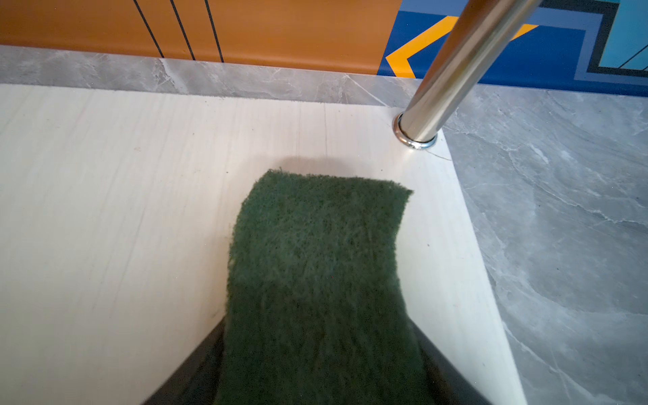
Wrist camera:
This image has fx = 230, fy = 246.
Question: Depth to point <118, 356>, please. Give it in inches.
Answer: 3.6 inches.

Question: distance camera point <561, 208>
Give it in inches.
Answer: 8.7 inches.

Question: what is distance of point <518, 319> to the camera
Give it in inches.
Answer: 6.9 inches.

